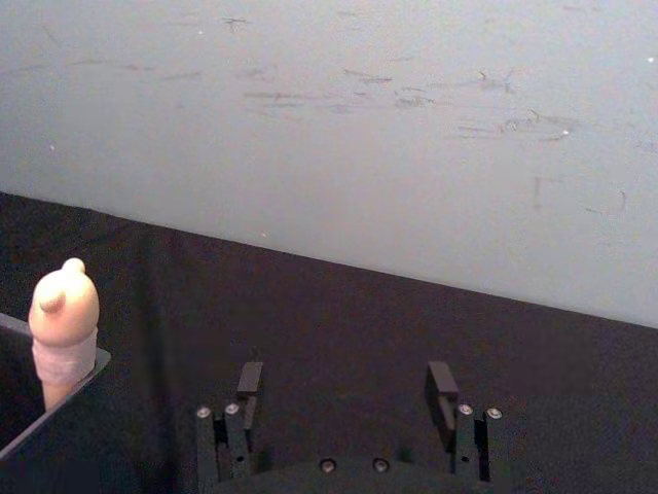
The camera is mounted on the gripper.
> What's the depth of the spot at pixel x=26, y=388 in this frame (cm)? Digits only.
16.2
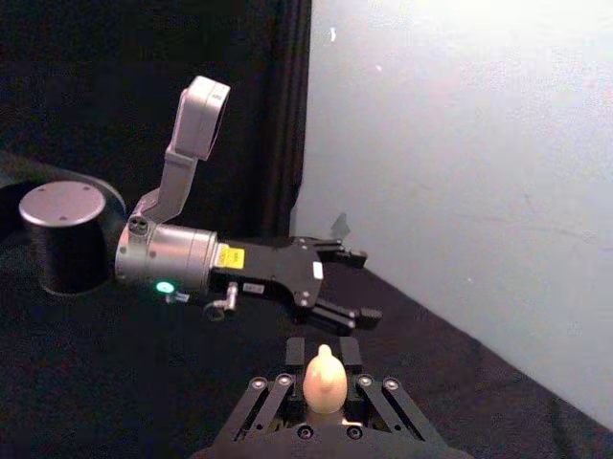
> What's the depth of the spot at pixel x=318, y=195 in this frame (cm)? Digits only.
89.4
